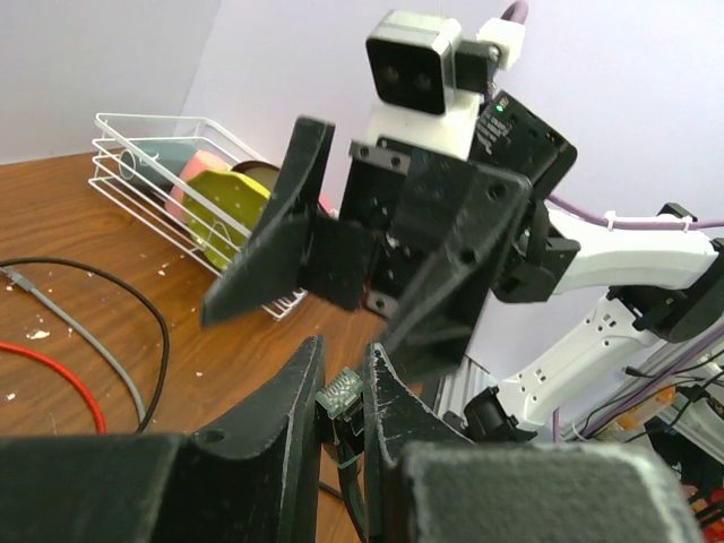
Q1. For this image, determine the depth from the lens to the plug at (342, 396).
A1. 10.9 cm from the camera.

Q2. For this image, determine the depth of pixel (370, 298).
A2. 25.8 cm from the camera.

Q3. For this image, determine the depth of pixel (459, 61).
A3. 20.7 cm from the camera.

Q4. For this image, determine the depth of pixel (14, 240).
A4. 53.7 cm from the camera.

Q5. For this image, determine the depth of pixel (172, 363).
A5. 53.1 cm from the camera.

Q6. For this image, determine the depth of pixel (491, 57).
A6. 20.5 cm from the camera.

